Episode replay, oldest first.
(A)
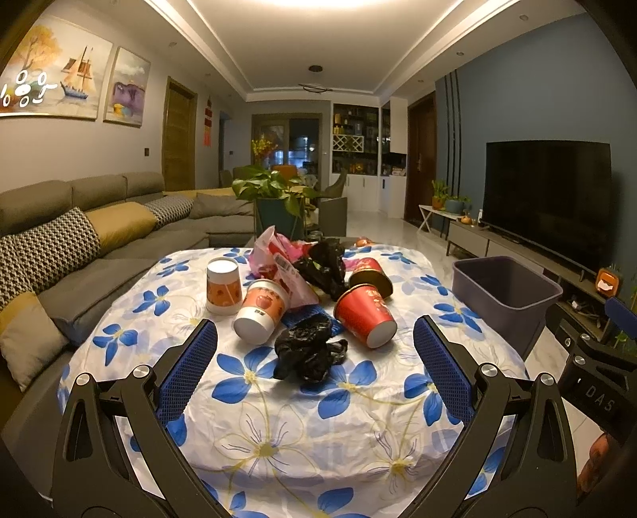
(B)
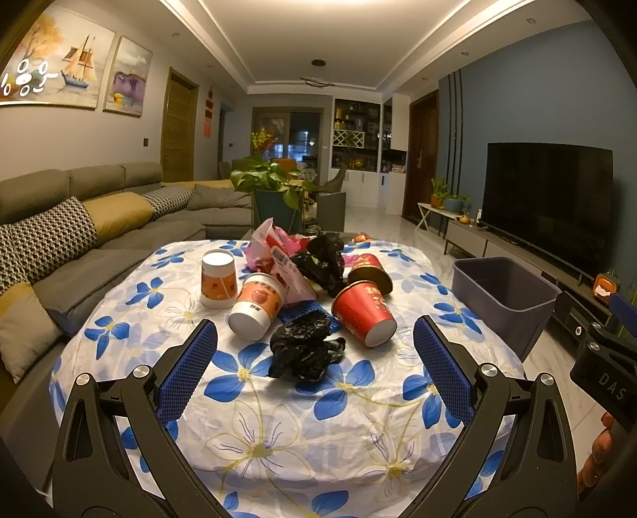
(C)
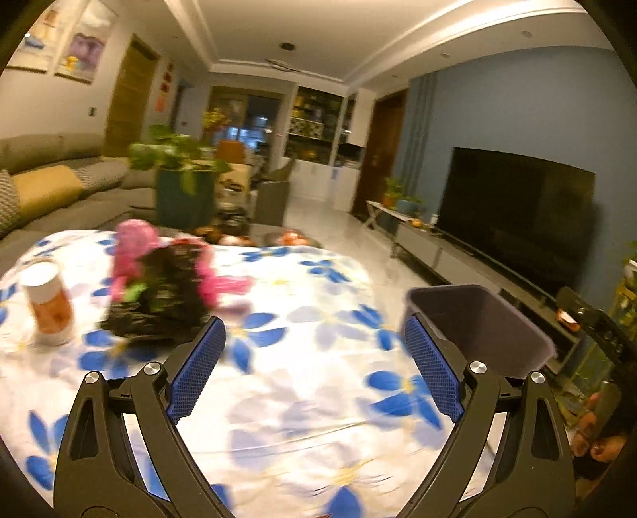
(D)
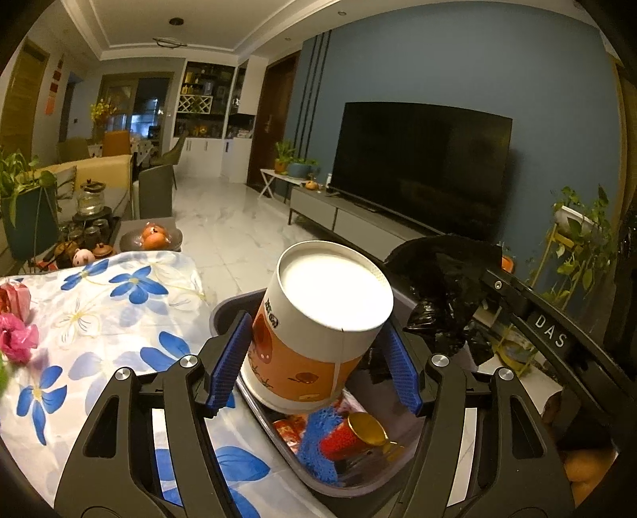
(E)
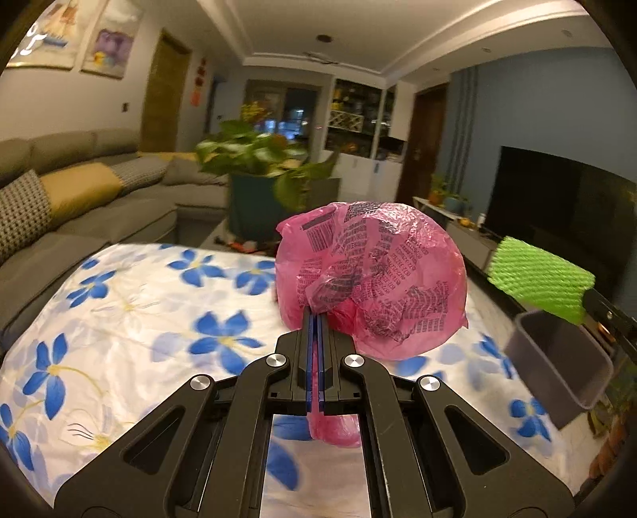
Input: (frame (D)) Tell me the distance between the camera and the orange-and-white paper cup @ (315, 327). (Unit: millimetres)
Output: It's about 82 millimetres away.
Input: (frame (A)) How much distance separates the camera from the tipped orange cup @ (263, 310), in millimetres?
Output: That's 321 millimetres.
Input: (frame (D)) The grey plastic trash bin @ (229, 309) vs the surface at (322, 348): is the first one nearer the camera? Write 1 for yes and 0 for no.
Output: 0
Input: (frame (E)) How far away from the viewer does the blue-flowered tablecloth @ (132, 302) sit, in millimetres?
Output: The camera is 249 millimetres from the blue-flowered tablecloth @ (132, 302).
